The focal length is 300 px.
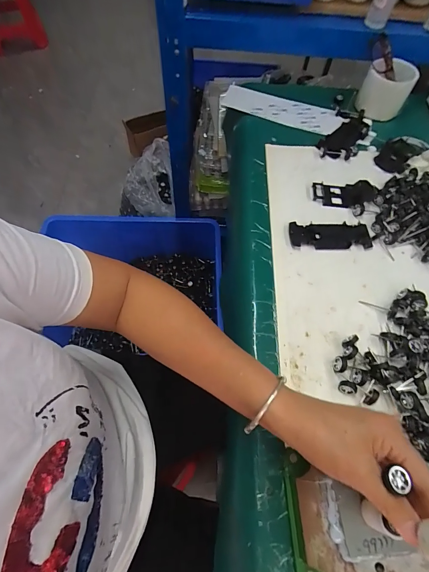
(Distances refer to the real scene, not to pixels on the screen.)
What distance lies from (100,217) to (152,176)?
324 millimetres

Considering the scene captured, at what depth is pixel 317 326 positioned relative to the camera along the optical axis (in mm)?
395

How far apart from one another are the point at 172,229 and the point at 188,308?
0.780 meters

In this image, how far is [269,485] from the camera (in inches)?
12.31

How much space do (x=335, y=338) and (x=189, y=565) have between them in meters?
0.395

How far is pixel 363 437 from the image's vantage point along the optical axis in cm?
22.6

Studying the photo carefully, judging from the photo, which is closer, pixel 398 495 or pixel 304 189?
pixel 398 495

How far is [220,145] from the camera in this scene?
81.9 centimetres

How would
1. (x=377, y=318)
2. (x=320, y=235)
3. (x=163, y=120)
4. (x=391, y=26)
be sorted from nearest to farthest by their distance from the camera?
(x=377, y=318) → (x=320, y=235) → (x=391, y=26) → (x=163, y=120)

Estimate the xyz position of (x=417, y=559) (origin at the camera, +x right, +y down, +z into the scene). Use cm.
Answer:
(18.1, 24.3, 26.5)

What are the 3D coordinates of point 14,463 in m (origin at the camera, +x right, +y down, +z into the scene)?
(-0.125, 0.111, 0.187)

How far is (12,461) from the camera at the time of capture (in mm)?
186

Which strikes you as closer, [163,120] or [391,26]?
[391,26]

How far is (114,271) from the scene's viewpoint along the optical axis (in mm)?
312

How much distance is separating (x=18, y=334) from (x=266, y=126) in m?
0.553

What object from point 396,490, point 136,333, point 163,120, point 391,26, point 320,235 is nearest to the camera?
point 396,490

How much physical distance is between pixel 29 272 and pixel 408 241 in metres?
0.499

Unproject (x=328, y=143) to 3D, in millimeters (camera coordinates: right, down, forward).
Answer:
(213, -265, 554)

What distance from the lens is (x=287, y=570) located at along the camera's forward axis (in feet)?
0.925

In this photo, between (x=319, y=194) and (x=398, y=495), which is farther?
(x=319, y=194)

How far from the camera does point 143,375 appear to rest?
0.547m

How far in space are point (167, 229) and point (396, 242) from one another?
0.750 m

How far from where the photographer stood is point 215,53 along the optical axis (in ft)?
4.444
